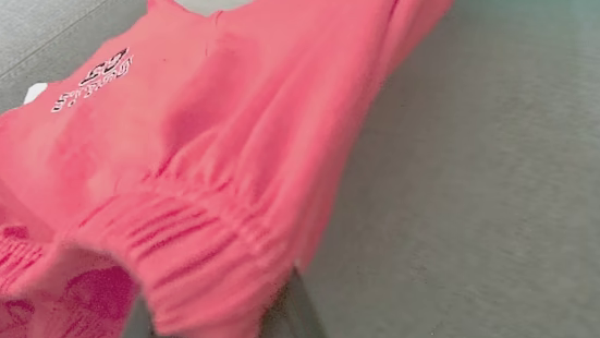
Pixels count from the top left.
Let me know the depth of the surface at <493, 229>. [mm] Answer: 203 mm.
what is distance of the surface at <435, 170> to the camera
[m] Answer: 0.22 m.
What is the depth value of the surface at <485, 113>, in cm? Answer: 24 cm.
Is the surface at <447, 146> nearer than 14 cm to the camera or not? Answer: No.
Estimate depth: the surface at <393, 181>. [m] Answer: 0.22 m.
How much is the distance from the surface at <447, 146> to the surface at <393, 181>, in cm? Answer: 3 cm.
